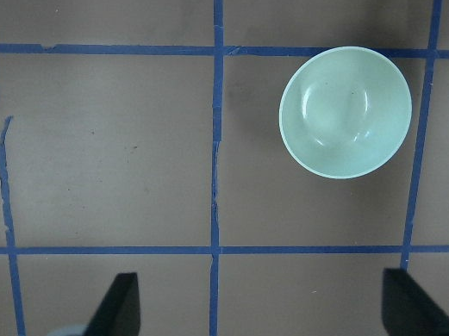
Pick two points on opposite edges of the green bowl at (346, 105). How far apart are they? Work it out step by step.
True size ≈ 13.4 cm
Opposite edges: (345, 46), (345, 177)
Size in the image = 177 − 46 = 131 px
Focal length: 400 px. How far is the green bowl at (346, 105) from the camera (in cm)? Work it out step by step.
Distance = focal length × true size / size in the image = 400 × 13.4 / 131 = 40.9 cm
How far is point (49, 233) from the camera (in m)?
0.481
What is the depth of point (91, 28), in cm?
42.9
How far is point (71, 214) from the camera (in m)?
0.476
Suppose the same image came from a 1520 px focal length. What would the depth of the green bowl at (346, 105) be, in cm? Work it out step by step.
Distance = focal length × true size / size in the image = 1520 × 13.4 / 131 = 155.5 cm
